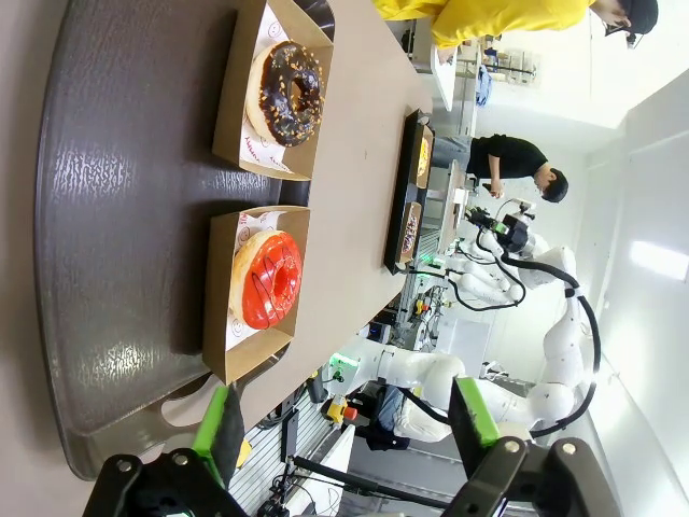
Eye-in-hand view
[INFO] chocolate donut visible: True
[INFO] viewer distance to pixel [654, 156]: 249.0 cm
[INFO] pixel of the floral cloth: Floral cloth not visible
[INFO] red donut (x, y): [270, 278]
